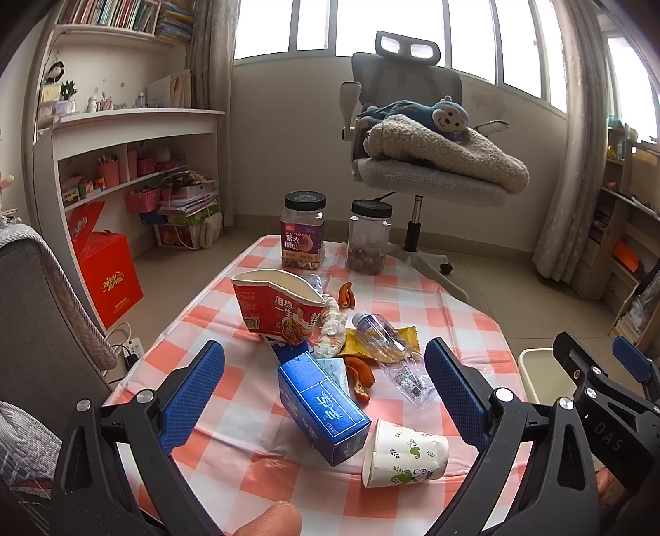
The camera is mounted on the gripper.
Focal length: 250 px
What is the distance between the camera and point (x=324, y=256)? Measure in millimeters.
651 mm
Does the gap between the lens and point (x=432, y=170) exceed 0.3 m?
yes
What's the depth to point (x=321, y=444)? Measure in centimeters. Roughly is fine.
20 cm
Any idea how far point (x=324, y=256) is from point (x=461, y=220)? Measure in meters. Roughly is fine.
1.09 m
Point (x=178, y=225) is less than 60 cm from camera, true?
no
